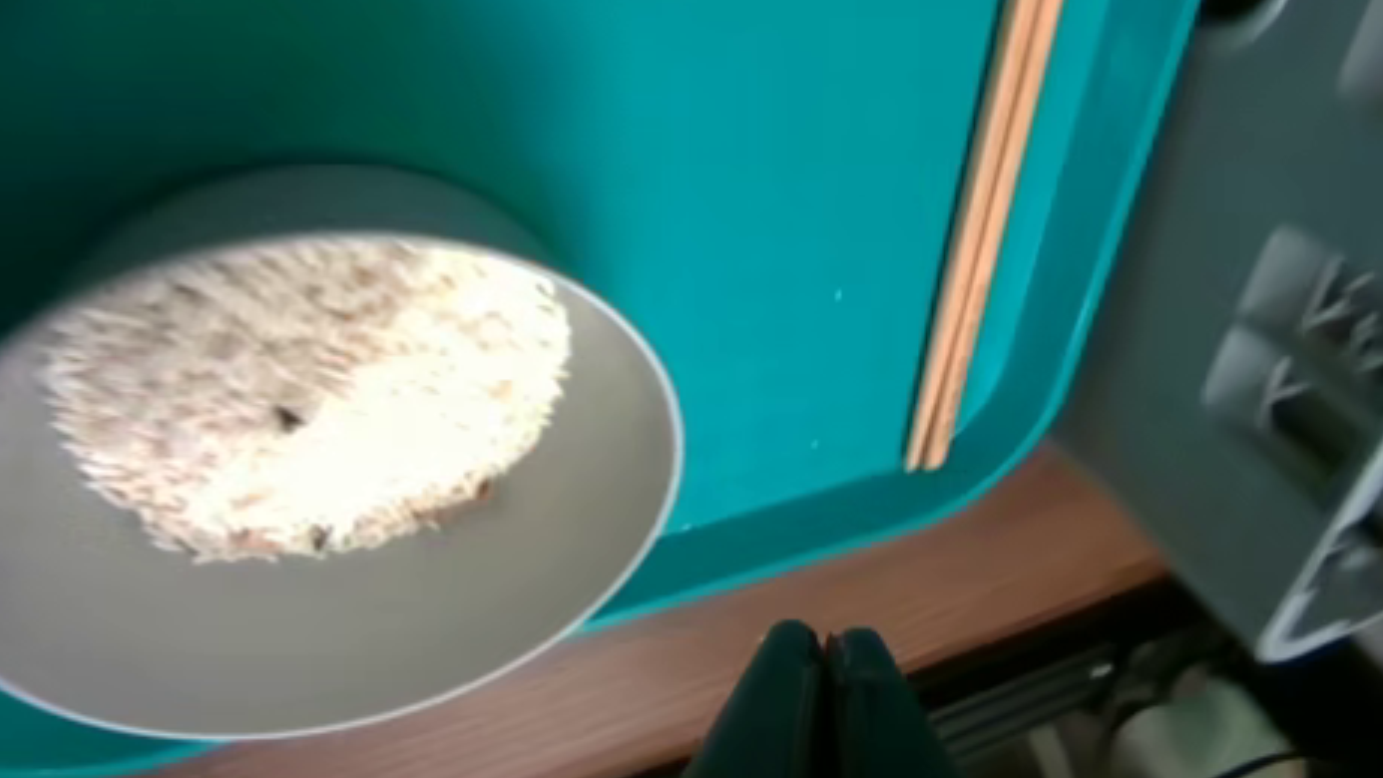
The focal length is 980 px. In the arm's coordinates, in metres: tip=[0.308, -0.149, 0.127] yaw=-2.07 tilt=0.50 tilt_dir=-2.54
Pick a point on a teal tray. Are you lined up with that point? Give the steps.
Teal tray: at (615, 1)
Going straight down, the gripper lands at: (523, 108)
Error right in the picture ≈ 0.020 m
Error up in the picture ≈ 0.019 m
Picture right, in the arm's axes = (cos(yaw), sin(yaw)) = (cos(-2.07), sin(-2.07)) = (-0.479, -0.878)
Picture up, in the arm's axes = (-sin(yaw), cos(yaw)) = (0.878, -0.479)
Move = error right · picture right + error up · picture up = 0.020 · (-0.479, -0.878) + 0.019 · (0.878, -0.479) = (0.007, -0.027) m
Target = tip + move = (0.308, -0.149) + (0.007, -0.027) = (0.315, -0.176) m
Distance to move = √(0.007² + (-0.027)²) = 0.028 m
Lined up (within 0.02 m)? 0.028 ≥ 0.02, so no
